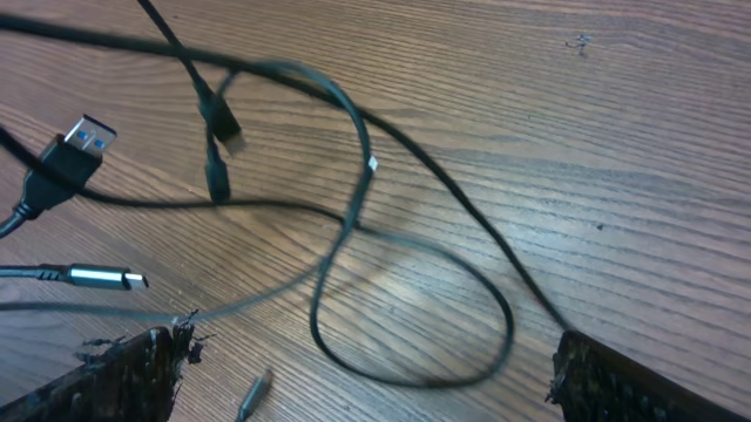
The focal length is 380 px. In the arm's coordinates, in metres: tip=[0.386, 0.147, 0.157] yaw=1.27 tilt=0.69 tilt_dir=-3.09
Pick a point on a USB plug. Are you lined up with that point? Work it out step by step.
USB plug: at (82, 141)
Where the gripper would land if it went straight down: (441, 311)
Gap right in the picture: about -0.109 m
Gap up in the picture: about 0.067 m
Picture right, in the arm's axes = (cos(yaw), sin(yaw)) = (cos(1.27), sin(1.27)) = (0.296, 0.955)
Picture up, in the arm's axes = (-sin(yaw), cos(yaw)) = (-0.955, 0.296)
Move = gap right * picture right + gap up * picture up = -0.109 * (0.296, 0.955) + 0.067 * (-0.955, 0.296) = (-0.096, -0.084) m
Target = tip + move = (0.386, 0.147) + (-0.096, -0.084) = (0.290, 0.063) m
Distance to move = sqrt((-0.096)^2 + (-0.084)^2) = 0.128 m
Lined up (within 0.02 m)? 0.128 >= 0.02, so no
